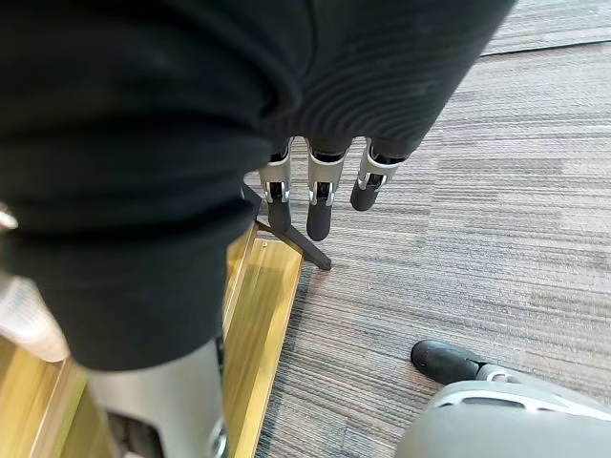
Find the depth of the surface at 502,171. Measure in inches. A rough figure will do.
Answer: 21 inches from the camera.
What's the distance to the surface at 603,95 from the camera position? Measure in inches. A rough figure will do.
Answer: Its depth is about 20 inches.
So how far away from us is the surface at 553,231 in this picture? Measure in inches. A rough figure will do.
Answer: Its depth is about 19 inches.
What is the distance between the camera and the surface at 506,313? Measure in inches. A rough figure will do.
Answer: Roughly 19 inches.
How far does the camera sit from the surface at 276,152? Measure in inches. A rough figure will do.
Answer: The depth is 4 inches.
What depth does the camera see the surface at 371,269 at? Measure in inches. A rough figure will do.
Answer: It's 23 inches away.
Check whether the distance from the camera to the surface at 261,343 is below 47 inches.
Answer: Yes.
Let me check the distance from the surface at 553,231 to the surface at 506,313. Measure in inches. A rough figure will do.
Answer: It comes to 6 inches.
